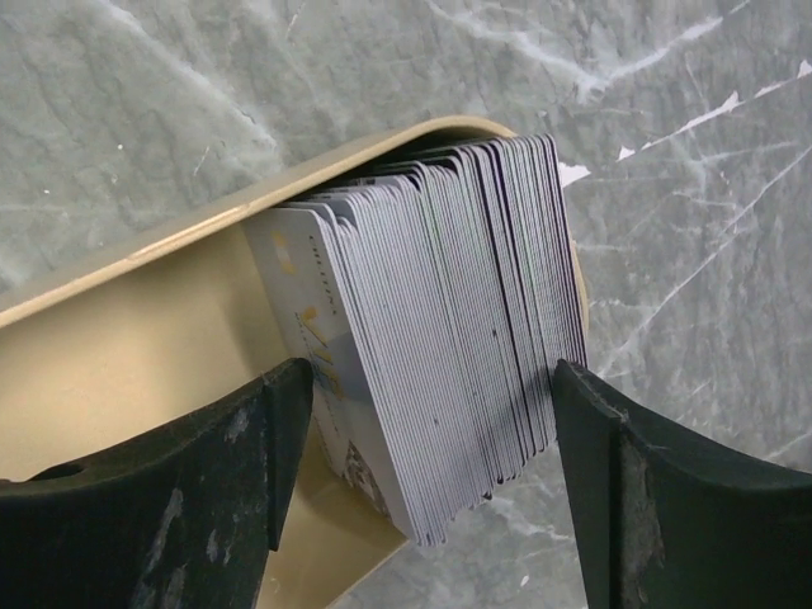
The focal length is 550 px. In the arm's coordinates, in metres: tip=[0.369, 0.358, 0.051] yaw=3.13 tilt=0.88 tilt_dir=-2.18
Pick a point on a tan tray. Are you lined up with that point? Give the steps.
Tan tray: pixel (81, 358)
Where the gripper would land if it went straight down: (431, 370)
Offset right in the image ≈ -0.079 m
Offset up in the image ≈ 0.007 m
Image right, in the arm's axes = (cos(yaw), sin(yaw)) = (cos(3.13), sin(3.13)) = (-1.000, 0.012)
Image up, in the arm's axes = (-sin(yaw), cos(yaw)) = (-0.012, -1.000)
Move = offset right × image right + offset up × image up = -0.079 × (-1.000, 0.012) + 0.007 × (-0.012, -1.000) = (0.079, -0.008) m
New position = tip + move = (0.369, 0.358) + (0.079, -0.008) = (0.448, 0.350) m
Distance to move = √(0.079² + (-0.008)²) = 0.079 m
Lined up (within 0.02 m)? 0.079 ≥ 0.02, so no
